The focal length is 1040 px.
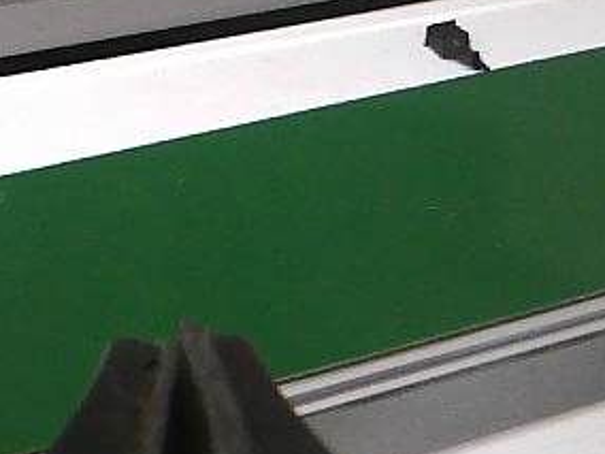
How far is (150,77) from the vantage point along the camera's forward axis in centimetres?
64.3

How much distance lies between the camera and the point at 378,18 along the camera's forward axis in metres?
0.712

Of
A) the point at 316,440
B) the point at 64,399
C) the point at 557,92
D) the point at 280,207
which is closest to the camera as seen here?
the point at 316,440

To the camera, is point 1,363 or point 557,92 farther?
point 557,92

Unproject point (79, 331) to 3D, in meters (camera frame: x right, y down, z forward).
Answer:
(-0.085, 0.040, 0.398)

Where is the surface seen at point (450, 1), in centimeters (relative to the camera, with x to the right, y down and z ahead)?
(10.2, -15.7, 73.5)

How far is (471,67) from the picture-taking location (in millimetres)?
671

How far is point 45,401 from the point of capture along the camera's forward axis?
372 millimetres

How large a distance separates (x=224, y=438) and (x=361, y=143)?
1.329ft

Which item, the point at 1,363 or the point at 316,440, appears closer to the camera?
the point at 316,440

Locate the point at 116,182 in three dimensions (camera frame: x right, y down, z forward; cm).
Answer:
(-8.3, -2.0, 46.3)

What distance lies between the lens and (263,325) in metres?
0.407

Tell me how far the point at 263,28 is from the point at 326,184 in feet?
0.842

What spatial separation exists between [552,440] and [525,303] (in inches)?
2.88

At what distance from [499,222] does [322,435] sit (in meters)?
0.119

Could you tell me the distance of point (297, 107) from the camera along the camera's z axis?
2.067ft

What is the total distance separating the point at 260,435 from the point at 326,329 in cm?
31.3

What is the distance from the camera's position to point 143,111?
616 mm

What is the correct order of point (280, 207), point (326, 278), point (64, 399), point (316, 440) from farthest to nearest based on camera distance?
point (280, 207) → point (326, 278) → point (64, 399) → point (316, 440)

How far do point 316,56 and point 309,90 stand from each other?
0.126 ft

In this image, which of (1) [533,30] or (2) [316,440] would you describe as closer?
(2) [316,440]

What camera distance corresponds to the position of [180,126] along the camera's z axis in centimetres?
60.8

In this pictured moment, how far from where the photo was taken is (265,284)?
42.3 cm
